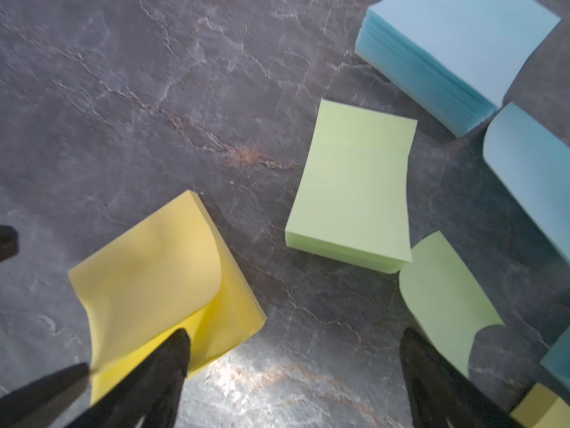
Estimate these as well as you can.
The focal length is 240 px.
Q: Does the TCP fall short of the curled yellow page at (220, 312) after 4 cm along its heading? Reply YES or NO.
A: NO
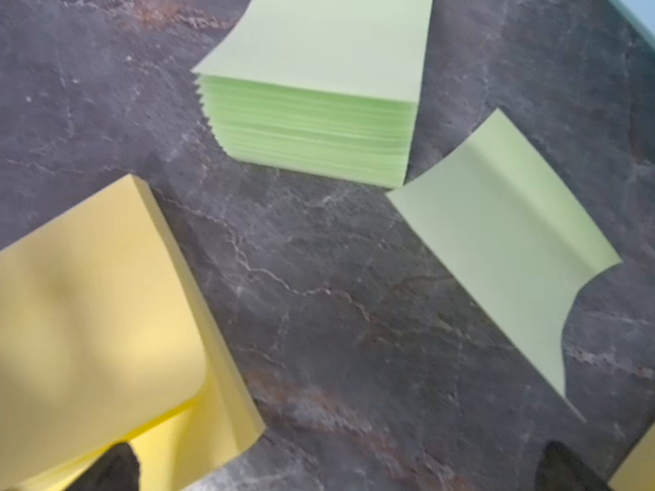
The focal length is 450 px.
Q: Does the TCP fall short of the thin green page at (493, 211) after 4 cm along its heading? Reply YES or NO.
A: YES
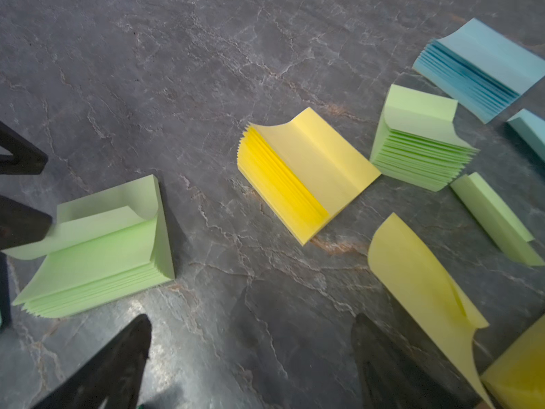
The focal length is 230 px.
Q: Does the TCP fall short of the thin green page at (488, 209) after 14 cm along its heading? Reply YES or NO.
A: NO
